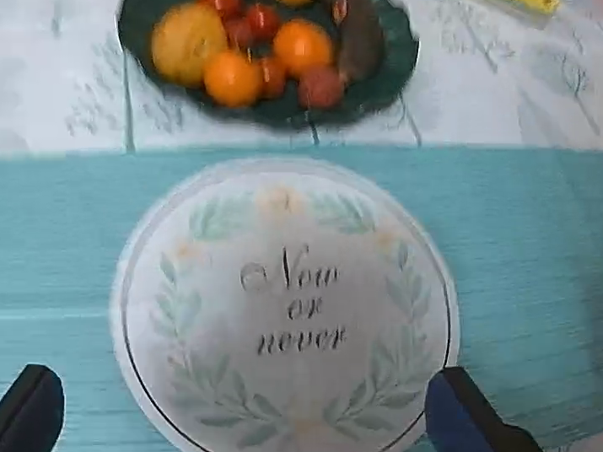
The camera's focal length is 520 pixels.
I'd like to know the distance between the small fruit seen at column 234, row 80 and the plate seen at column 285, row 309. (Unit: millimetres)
approximately 147 mm

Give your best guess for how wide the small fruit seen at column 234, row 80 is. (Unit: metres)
approximately 0.038 m

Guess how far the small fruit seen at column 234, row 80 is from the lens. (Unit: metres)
approximately 0.323 m

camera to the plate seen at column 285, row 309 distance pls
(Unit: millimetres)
approximately 294 mm

